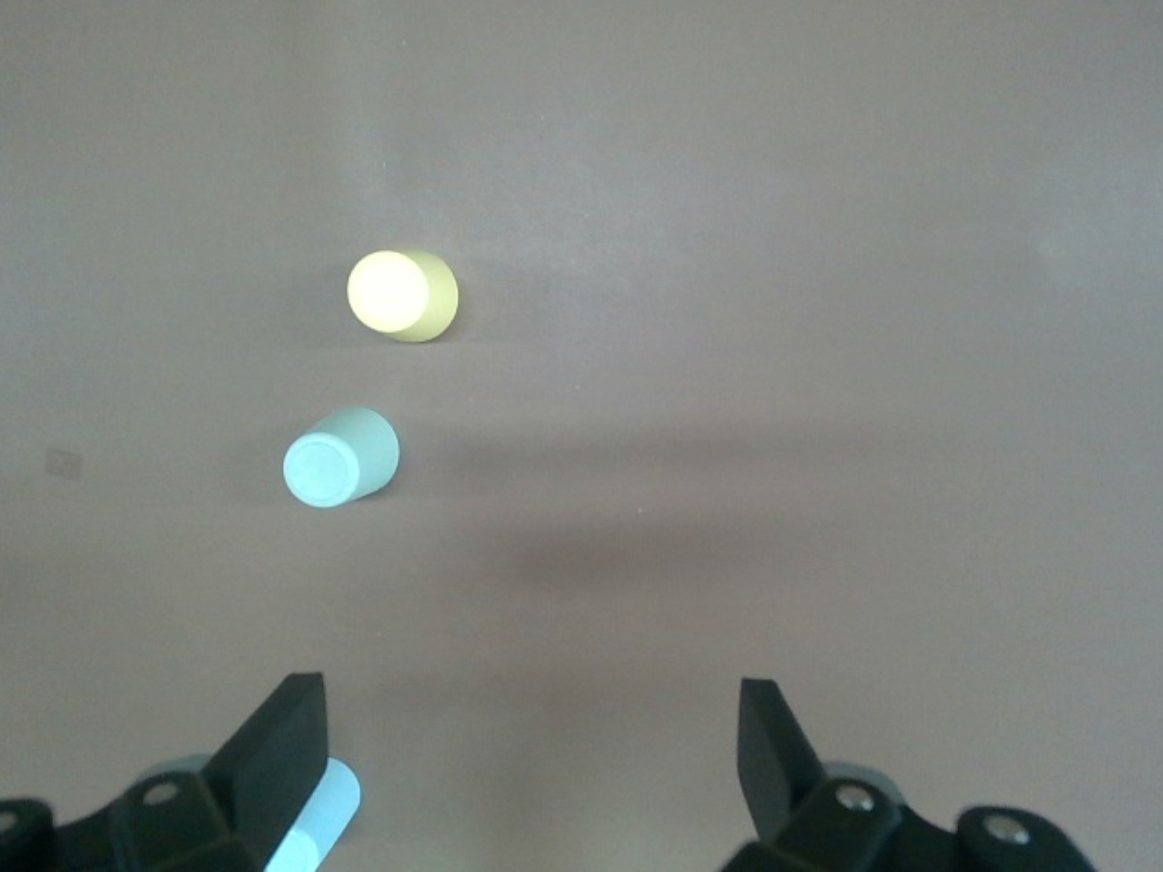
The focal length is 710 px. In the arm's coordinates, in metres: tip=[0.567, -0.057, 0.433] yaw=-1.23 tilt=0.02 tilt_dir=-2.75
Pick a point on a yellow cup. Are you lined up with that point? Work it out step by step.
Yellow cup: pixel (400, 291)
Where the gripper would land: (567, 441)
Offset right in the image ≈ -0.115 m
Offset up in the image ≈ 0.120 m
Image right, in the arm's axes = (cos(yaw), sin(yaw)) = (cos(-1.23), sin(-1.23)) = (0.334, -0.942)
Image up, in the arm's axes = (-sin(yaw), cos(yaw)) = (0.942, 0.334)
Move = offset right × image right + offset up × image up = -0.115 × (0.334, -0.942) + 0.120 × (0.942, 0.334) = (0.075, 0.148) m
Goal = tip + move = (0.567, -0.057) + (0.075, 0.148) = (0.642, 0.091) m
Length of the move = √(0.075² + 0.148²) = 0.166 m
Lined up (within 0.02 m)? 0.166 ≥ 0.02, so no
